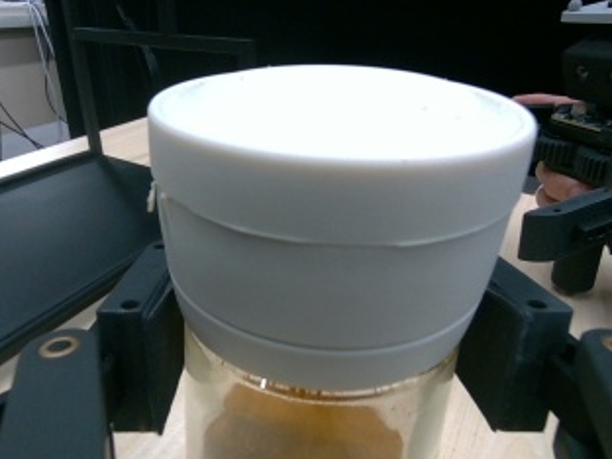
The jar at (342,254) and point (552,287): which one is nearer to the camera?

the jar at (342,254)

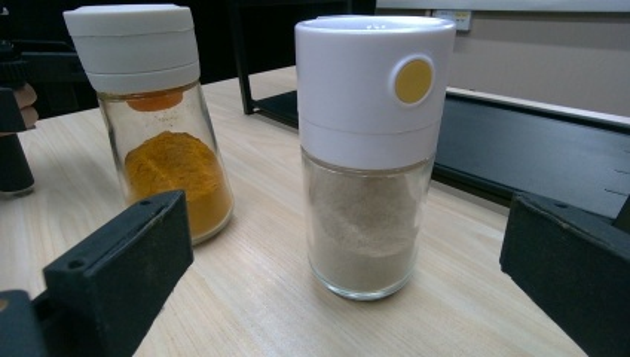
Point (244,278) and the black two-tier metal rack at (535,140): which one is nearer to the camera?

point (244,278)

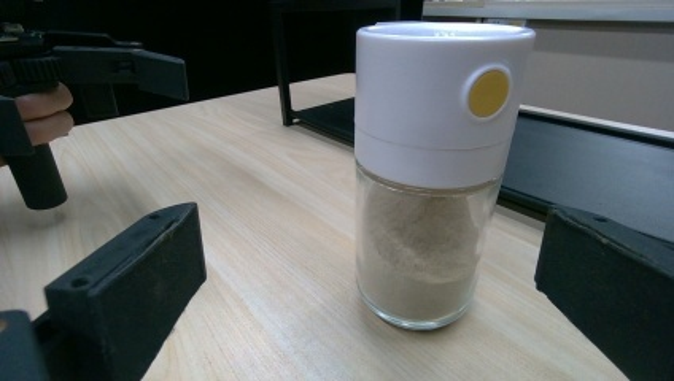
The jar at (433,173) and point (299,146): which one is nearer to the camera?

the jar at (433,173)

